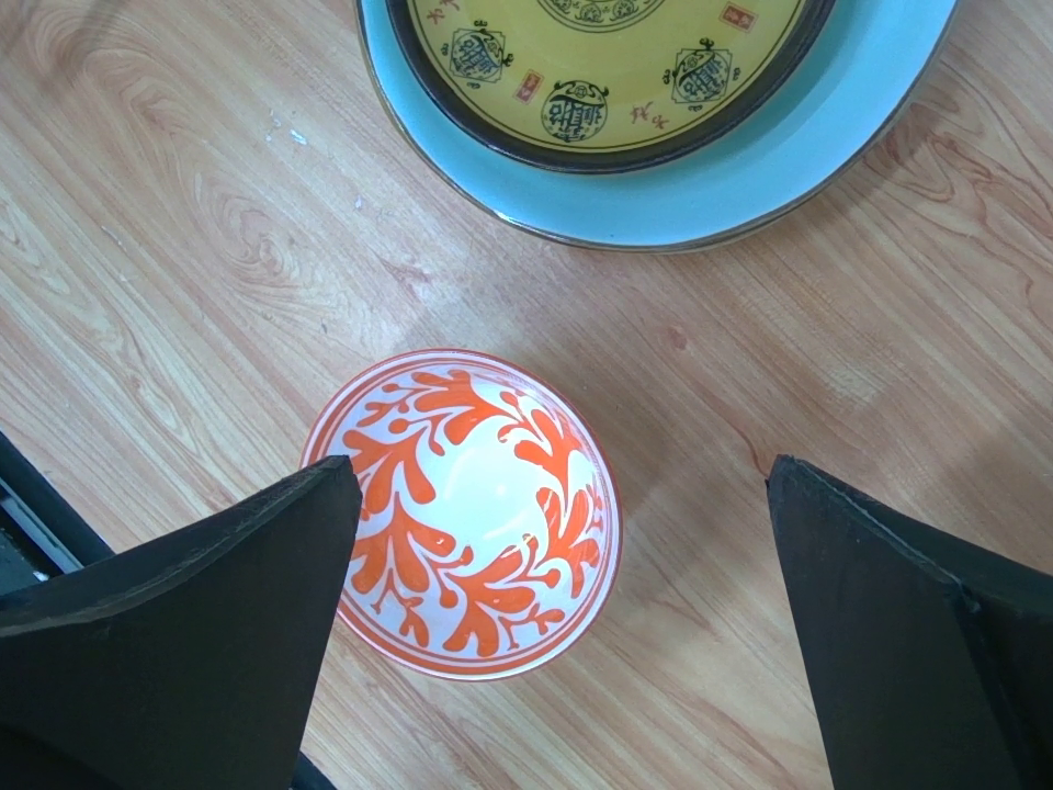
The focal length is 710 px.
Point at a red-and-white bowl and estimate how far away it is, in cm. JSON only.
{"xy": [465, 510], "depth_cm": 28.3}
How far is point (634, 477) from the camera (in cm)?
28.3
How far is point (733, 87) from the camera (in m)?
0.227
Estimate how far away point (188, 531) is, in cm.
10.2
